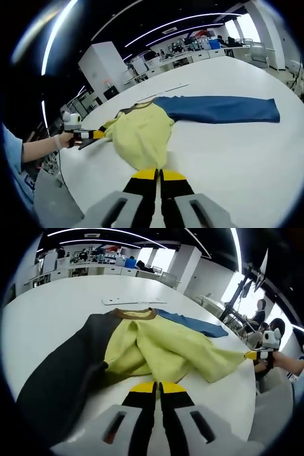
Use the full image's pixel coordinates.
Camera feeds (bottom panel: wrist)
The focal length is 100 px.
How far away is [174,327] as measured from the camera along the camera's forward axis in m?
0.288

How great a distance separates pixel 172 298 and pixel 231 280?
474.7cm

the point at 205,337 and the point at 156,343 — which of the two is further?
the point at 205,337

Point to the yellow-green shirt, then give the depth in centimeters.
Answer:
(156, 349), 17.4 centimeters

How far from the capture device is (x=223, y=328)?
1.737ft

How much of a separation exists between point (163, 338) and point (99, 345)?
0.117 metres

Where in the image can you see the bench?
(57,308)

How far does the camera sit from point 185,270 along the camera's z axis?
10.668 ft

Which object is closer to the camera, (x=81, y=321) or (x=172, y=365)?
(x=172, y=365)

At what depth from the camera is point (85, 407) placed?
3.22 inches

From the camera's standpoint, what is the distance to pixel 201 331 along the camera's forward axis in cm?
33.0

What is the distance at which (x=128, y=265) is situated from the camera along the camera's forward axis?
188.7 centimetres

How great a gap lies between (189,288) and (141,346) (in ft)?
17.253

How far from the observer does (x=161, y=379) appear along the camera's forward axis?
0.131 m

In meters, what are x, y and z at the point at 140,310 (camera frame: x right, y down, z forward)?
(-0.052, -0.093, 0.309)

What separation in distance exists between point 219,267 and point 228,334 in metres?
4.962

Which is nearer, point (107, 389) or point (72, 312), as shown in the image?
point (107, 389)

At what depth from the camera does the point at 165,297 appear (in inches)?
20.89

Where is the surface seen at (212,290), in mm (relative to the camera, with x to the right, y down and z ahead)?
(2594, -2303, 3775)
